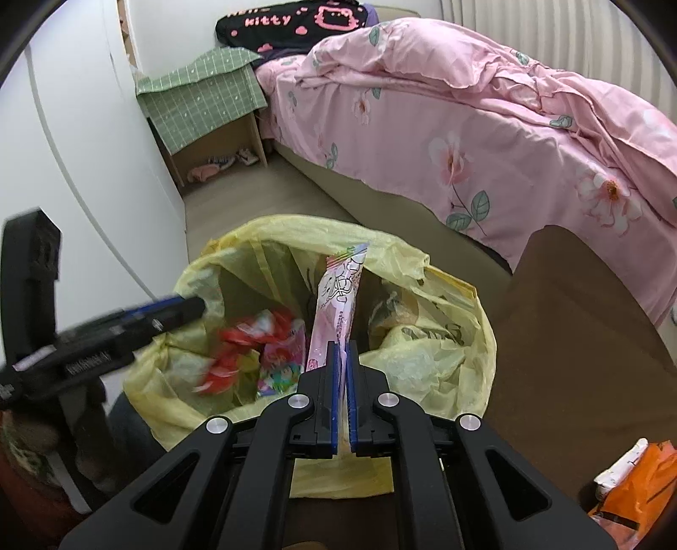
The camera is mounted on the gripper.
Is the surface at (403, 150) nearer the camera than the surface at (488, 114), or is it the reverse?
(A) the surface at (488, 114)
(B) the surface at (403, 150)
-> A
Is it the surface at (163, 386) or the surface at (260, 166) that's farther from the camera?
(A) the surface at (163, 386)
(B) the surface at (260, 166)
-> B
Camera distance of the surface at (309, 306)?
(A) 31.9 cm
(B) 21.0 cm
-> A
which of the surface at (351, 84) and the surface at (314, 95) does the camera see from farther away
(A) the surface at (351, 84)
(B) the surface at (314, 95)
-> B
